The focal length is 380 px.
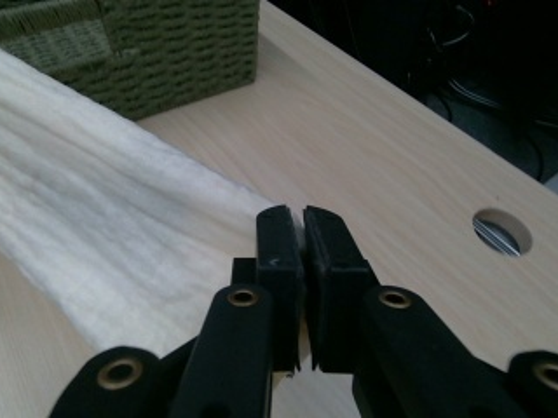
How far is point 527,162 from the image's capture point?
1465mm

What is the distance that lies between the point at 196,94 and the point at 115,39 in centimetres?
10.2

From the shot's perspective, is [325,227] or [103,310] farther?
[103,310]

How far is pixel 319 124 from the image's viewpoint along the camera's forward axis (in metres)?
0.40

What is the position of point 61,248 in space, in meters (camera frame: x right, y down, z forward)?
(-0.082, 0.015, 0.137)

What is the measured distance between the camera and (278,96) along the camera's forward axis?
16.46 inches

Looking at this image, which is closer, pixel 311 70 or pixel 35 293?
pixel 35 293

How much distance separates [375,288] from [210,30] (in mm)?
346

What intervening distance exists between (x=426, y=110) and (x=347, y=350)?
407 mm

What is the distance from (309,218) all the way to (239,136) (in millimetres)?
289

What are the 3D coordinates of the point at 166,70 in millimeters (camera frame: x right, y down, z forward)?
(-107, -132, 355)

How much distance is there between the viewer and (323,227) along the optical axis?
0.09m

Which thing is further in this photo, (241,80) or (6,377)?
(241,80)

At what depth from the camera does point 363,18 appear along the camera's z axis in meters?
1.35

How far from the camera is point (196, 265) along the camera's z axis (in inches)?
5.13

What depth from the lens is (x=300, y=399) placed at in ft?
0.77

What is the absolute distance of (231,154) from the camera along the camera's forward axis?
0.36 meters
